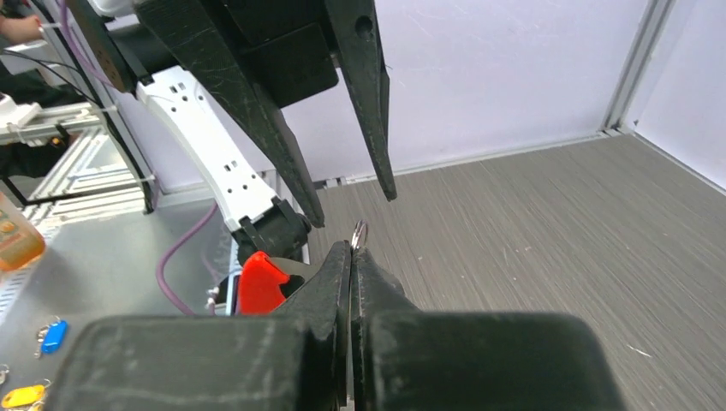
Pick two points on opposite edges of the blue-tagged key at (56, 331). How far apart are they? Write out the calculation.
Actual size ≈ 4.5 cm
Edges: (48, 352), (61, 320)
Size in the image = √((61 - 48)² + (352 - 320)²) = 35 px
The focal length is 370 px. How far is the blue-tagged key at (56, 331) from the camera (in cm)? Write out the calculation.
Depth = focal length · actual size / size in the image = 370 · 4.5 / 35 = 47.6 cm
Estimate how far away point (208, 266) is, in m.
0.598
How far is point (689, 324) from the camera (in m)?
0.456
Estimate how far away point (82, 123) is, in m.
1.010
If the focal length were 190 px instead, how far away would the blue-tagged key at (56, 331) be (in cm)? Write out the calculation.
Depth = focal length · actual size / size in the image = 190 · 4.5 / 35 = 24.4 cm
